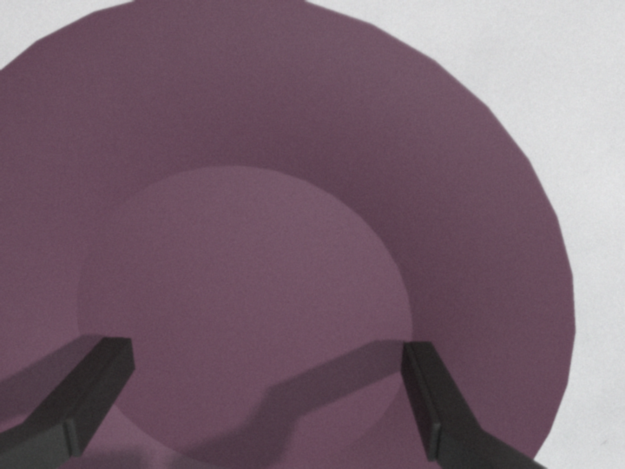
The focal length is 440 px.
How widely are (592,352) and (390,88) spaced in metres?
0.09

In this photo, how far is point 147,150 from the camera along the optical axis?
10.2 cm

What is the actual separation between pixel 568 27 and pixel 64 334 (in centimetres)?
14.5

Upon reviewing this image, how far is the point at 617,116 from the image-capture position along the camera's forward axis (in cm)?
10.0

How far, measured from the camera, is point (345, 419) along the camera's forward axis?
0.405 ft

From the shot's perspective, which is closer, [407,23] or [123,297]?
[407,23]

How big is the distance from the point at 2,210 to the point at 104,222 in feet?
0.07

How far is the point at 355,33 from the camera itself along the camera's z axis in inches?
3.36

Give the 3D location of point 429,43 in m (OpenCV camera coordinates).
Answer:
(0.026, -0.043, 0.098)

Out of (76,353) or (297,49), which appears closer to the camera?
(297,49)

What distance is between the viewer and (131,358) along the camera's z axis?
0.11 meters

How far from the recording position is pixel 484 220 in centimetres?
9.6

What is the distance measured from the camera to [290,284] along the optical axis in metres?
0.11

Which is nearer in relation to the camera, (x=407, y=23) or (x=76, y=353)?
(x=407, y=23)

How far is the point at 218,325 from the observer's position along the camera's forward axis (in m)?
0.12

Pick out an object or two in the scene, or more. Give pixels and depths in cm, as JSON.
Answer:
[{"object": "plate", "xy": [269, 239], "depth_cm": 11.0}]

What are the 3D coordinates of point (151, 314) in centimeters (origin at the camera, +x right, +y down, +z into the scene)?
(-4.3, 2.2, 11.8)

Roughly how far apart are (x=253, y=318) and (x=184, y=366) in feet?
0.08
